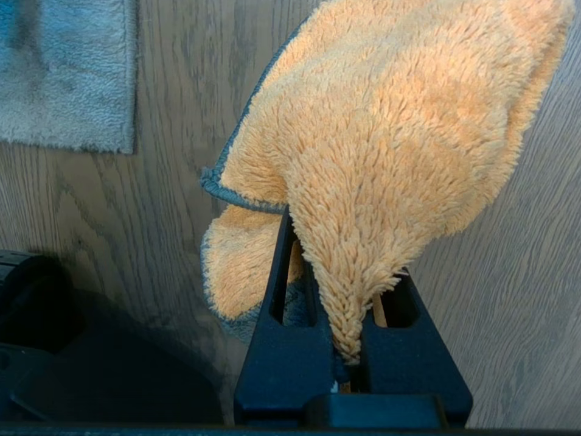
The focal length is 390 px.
> Out of the point at <158, 274> and the point at <201, 61>, which is closer in?
point at <201, 61>
> Out of the point at <471, 373> and the point at <123, 103>, which is closer in?
point at <123, 103>
> Out of the point at <101, 284> and the point at <191, 168>, which is closer in?
point at <191, 168>
> Where along the depth axis is the floor at <577, 272>, counting from the camera? I need it in cm. Number only.
45.0
> What depth would a depth sensor at the camera report for the point at <154, 200>? I need it in cm. Number only.
45.0
